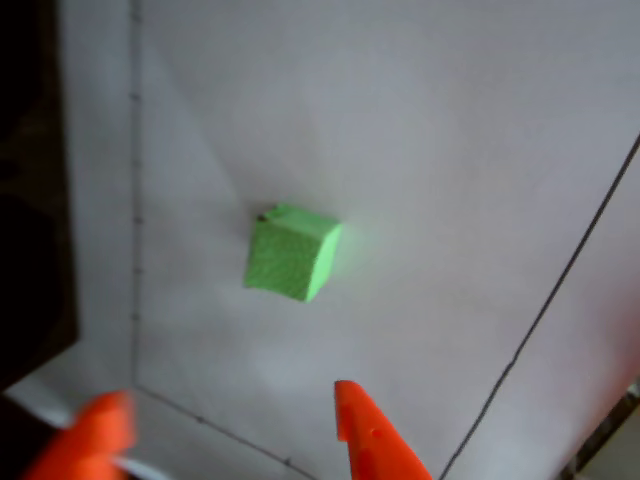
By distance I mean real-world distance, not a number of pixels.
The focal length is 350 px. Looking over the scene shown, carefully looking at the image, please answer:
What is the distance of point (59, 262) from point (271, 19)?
188 millimetres

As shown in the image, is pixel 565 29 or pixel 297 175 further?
pixel 297 175

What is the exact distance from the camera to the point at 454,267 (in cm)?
15.4

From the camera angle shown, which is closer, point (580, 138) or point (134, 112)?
point (580, 138)

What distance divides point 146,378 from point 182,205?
0.438 feet

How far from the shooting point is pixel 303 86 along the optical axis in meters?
0.151

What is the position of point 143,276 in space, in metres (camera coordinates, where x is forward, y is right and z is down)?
(0.215, -0.108, 0.020)

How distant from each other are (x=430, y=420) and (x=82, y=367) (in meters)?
0.247

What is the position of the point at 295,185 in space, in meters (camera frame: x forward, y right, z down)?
(0.168, -0.011, -0.029)

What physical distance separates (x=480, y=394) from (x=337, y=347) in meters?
0.074

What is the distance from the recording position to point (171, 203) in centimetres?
19.3

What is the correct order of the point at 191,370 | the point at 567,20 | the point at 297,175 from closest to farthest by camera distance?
1. the point at 567,20
2. the point at 297,175
3. the point at 191,370

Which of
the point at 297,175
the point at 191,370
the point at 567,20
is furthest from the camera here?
the point at 191,370

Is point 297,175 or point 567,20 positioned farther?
point 297,175

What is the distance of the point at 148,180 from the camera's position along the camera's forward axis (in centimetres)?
19.3

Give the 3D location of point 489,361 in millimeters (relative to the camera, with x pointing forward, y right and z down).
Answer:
(163, 80, 55)

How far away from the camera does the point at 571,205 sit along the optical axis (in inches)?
5.09

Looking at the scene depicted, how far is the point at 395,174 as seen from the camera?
0.150 metres

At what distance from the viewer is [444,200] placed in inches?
5.75

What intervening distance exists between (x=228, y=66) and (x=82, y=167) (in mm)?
112

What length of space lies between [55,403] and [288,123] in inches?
11.94

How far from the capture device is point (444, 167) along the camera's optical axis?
142mm

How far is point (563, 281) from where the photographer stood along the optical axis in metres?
0.138
